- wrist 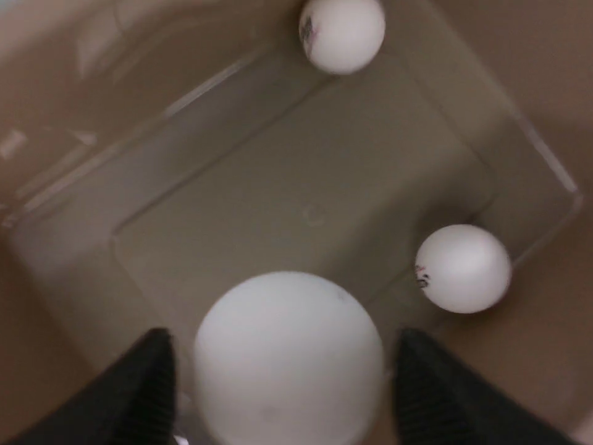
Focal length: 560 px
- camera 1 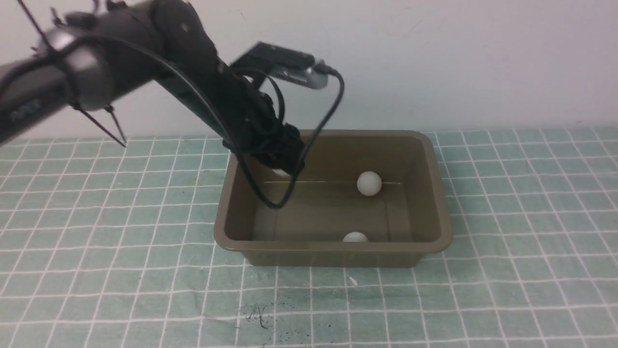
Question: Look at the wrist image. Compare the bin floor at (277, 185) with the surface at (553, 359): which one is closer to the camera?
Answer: surface at (553, 359)

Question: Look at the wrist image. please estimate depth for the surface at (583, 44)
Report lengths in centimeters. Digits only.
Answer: 25.0

